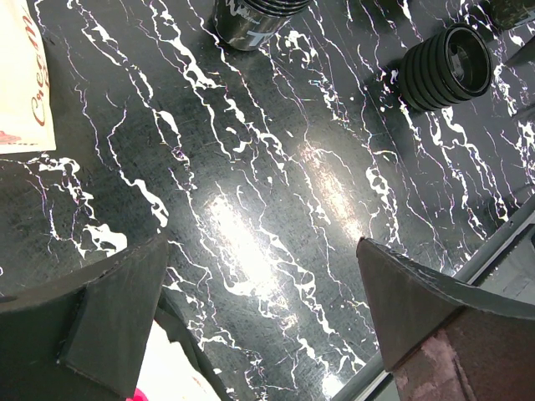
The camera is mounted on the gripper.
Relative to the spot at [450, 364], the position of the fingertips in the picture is higher.
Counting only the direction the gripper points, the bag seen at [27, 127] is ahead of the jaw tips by 0.105 meters.
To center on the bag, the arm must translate left.
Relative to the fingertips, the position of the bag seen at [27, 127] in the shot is higher.
